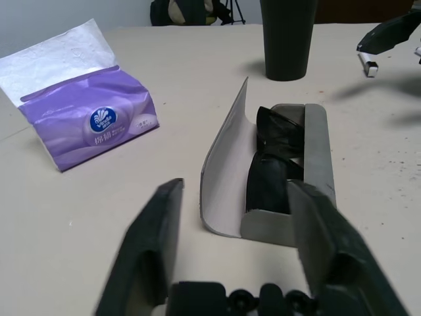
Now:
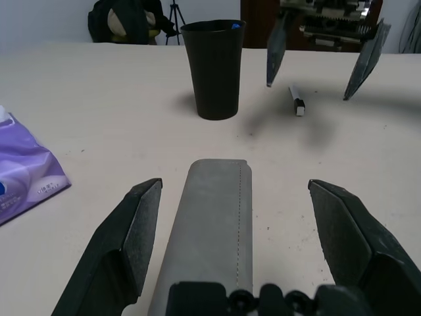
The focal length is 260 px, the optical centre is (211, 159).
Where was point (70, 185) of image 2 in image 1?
[158, 126]
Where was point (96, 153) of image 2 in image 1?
[176, 105]
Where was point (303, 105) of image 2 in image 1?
[376, 66]
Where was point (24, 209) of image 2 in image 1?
[126, 140]
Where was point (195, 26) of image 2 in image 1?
out of view
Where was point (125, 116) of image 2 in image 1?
[198, 79]
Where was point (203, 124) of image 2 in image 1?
[271, 84]
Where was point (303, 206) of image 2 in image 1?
[378, 144]
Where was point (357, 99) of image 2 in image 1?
out of view
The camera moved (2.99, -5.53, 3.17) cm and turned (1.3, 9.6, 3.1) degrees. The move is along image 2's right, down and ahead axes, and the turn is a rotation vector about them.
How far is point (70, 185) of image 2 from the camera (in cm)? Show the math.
In image 1: (158, 126)
Lens distortion: small
Corrected for the turn = (158, 126) rotated by (-1.3, -9.6, -3.1) degrees = (109, 135)
Disparity in y = 135 - 185 = -50 px
Pixels from centre = 135 - 159 = -24 px
Depth = (focal length * move down - pixels from centre * move ahead) / disparity = (260 * (-5.53) - (-24) * 3.17) / (-50) = (-1437.8 - (-76.08)) / (-50) = -1361.72 / (-50) = 27.2 cm
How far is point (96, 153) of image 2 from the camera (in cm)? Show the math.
In image 1: (176, 105)
Lens distortion: small
Corrected for the turn = (176, 105) rotated by (-1.3, -9.6, -3.1) degrees = (128, 112)
Disparity in y = 112 - 153 = -41 px
Pixels from centre = 112 - 159 = -47 px
Depth = (focal length * move down - pixels from centre * move ahead) / disparity = (260 * (-5.53) - (-47) * 3.17) / (-41) = (-1437.8 - (-148.99)) / (-41) = -1288.81 / (-41) = 31.4 cm
